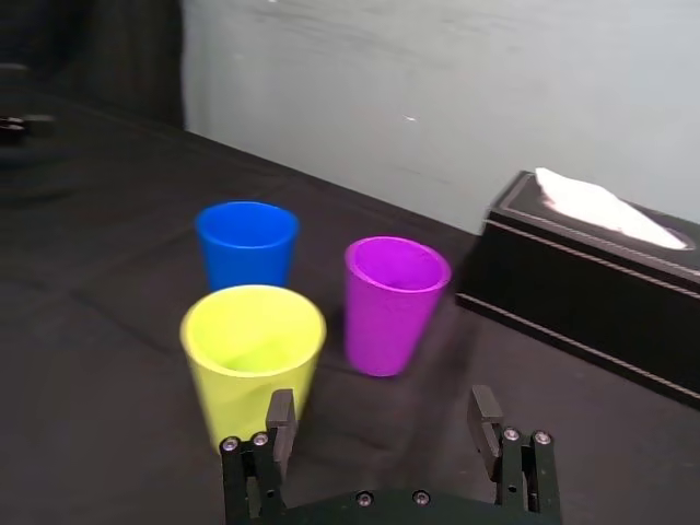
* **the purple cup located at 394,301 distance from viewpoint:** 9.8 inches
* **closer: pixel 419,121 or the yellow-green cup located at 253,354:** the yellow-green cup located at 253,354
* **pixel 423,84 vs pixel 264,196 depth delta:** 8.0 inches
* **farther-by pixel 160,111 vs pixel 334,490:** 25.0 inches
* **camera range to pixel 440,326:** 14.0 inches
